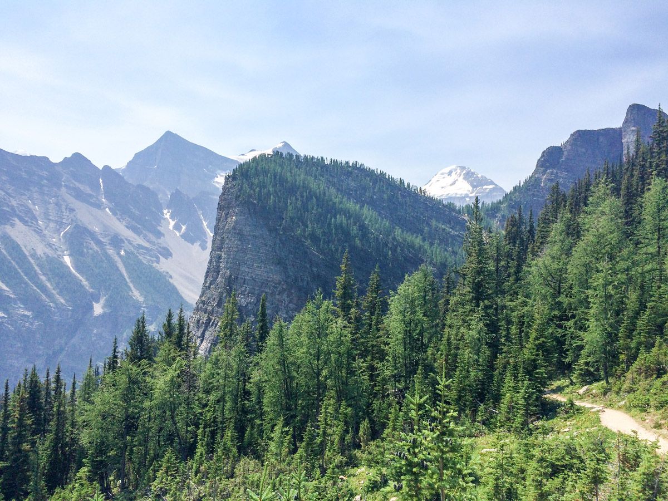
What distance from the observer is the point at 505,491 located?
17422 millimetres

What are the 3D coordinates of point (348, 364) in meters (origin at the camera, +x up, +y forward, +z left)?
(-12.51, 43.16, -1.61)

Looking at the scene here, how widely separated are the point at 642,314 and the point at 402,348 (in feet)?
67.3

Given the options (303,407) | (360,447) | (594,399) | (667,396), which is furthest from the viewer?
(303,407)

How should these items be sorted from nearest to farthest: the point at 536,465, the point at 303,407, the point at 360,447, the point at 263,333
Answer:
the point at 536,465
the point at 360,447
the point at 303,407
the point at 263,333

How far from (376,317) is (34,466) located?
51903 millimetres

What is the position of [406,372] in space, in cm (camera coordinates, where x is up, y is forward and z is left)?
(-1265, 4103, -750)

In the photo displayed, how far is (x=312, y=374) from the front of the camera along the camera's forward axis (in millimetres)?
43719

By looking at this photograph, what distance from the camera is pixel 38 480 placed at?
51.9 metres

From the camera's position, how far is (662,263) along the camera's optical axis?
1585 inches

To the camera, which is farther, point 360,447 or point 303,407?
point 303,407

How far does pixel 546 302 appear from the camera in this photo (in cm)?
4409

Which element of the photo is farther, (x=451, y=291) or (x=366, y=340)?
(x=451, y=291)

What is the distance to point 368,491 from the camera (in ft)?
81.3

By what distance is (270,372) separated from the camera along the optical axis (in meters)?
44.0

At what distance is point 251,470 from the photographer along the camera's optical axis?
1425 inches

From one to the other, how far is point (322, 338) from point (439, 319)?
56.9 feet

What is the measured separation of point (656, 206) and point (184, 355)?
6763 cm

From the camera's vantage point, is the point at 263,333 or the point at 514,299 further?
the point at 263,333

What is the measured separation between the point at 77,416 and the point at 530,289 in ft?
220

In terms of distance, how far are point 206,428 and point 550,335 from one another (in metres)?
39.7

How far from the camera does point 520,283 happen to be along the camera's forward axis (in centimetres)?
5603

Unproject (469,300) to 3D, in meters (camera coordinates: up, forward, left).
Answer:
(-5.15, 40.81, -14.02)
